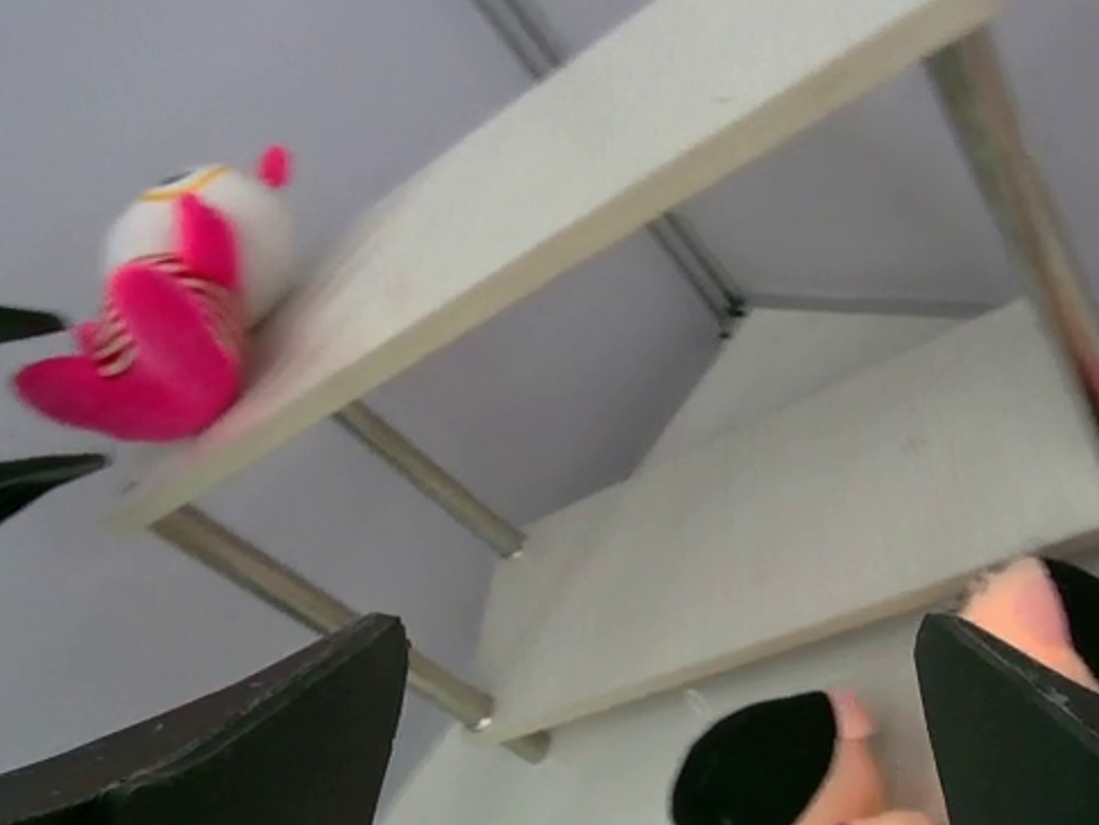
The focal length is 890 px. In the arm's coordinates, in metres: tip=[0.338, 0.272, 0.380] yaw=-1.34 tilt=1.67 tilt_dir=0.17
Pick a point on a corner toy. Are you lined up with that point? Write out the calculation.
Corner toy: at (780, 810)
Going straight down, the gripper lands: below the image
Error right in the image ≈ -0.112 m
Error up in the image ≈ 0.124 m
Image right, in the arm's axes = (cos(yaw), sin(yaw)) = (cos(-1.34), sin(-1.34)) = (0.229, -0.973)
Image up, in the arm's axes = (-sin(yaw), cos(yaw)) = (0.973, 0.229)
Move = error right × image right + error up × image up = -0.112 × (0.229, -0.973) + 0.124 × (0.973, 0.229) = (0.095, 0.137) m
Target = tip + move = (0.338, 0.272) + (0.095, 0.137) = (0.433, 0.409) m
Distance to move = √(0.095² + 0.137²) = 0.167 m
Lined up (within 0.02 m)? 0.167 ≥ 0.02, so no
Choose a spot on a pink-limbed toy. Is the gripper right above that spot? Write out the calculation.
Pink-limbed toy: at (200, 252)
Going straight down, the gripper lands: below the image
Error right in the image ≈ -0.256 m
Error up in the image ≈ 0.325 m
Image right, in the arm's axes = (cos(yaw), sin(yaw)) = (cos(-1.34), sin(-1.34)) = (0.229, -0.973)
Image up, in the arm's axes = (-sin(yaw), cos(yaw)) = (0.973, 0.229)
Move = error right × image right + error up × image up = -0.256 × (0.229, -0.973) + 0.325 × (0.973, 0.229) = (0.258, 0.324) m
Target = tip + move = (0.338, 0.272) + (0.258, 0.324) = (0.596, 0.596) m
Distance to move = √(0.258² + 0.324²) = 0.414 m
Lined up (within 0.02 m)? 0.414 ≥ 0.02, so no
